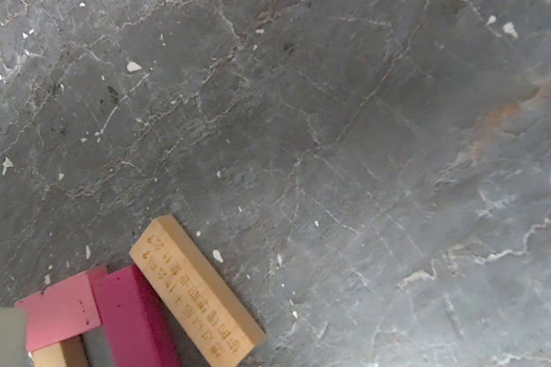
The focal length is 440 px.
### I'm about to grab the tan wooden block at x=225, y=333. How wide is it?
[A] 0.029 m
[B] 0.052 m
A

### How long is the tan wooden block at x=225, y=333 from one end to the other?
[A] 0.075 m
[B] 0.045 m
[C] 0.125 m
A

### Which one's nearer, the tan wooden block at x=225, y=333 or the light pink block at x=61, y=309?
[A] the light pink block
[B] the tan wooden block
B

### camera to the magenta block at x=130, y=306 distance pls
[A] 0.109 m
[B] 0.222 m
B

